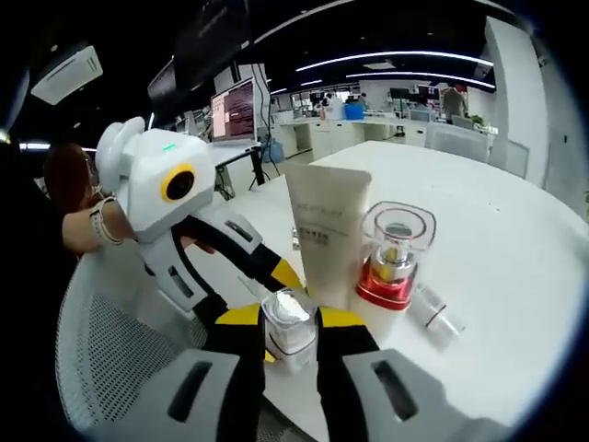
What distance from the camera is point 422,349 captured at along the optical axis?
5.59 inches

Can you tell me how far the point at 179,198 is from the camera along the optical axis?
0.113 m

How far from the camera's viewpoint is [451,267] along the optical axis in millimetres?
221

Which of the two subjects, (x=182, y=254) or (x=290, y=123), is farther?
(x=290, y=123)

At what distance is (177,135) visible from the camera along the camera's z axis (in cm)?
10.0

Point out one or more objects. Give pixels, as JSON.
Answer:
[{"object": "small clear cap", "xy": [437, 319]}, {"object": "small clear jar", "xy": [287, 330]}]

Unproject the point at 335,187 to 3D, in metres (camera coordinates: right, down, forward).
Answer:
(0.023, -0.018, 0.101)

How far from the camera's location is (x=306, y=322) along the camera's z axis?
9.9 centimetres

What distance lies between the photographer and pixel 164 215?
0.110 m

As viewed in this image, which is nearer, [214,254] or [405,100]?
[214,254]

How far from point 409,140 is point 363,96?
393.7 centimetres

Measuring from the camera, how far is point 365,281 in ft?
0.333

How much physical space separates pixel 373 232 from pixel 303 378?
17.0 cm

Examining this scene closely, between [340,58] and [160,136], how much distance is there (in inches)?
217.30

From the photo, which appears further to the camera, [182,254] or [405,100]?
[405,100]

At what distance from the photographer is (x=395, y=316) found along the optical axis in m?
0.094

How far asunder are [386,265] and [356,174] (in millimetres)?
49

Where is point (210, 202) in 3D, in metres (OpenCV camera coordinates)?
(-0.070, -0.016, 0.155)
